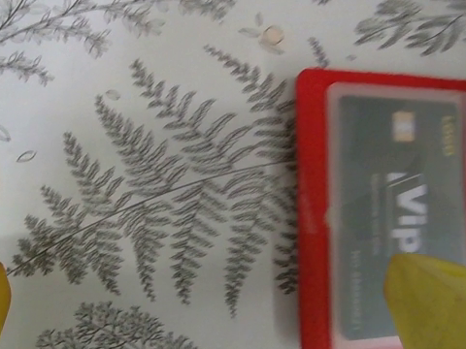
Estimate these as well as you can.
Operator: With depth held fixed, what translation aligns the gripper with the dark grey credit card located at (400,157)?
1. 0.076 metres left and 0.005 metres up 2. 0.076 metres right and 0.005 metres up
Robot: 2.
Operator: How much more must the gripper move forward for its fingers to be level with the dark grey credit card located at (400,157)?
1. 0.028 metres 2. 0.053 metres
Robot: 2.
